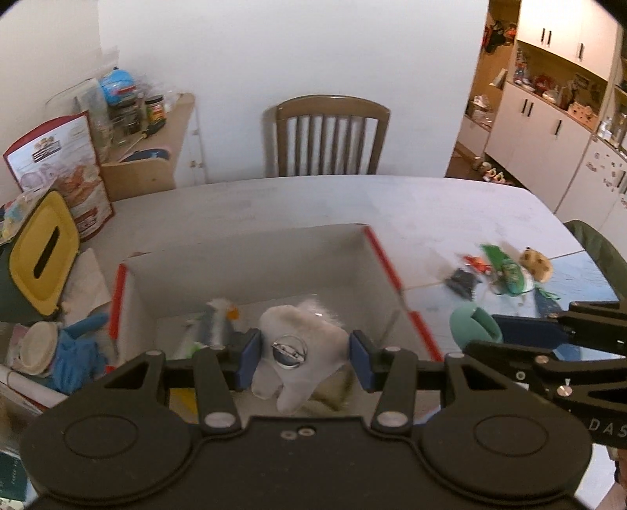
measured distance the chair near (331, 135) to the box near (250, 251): 955 mm.
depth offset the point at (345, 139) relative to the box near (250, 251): 793 mm.
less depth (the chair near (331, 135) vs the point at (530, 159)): The chair near (331, 135).
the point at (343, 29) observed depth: 828 mm.
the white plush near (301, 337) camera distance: 146 mm.
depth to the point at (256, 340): 135 mm.
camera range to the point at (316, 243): 324 mm.
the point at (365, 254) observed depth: 333 mm.
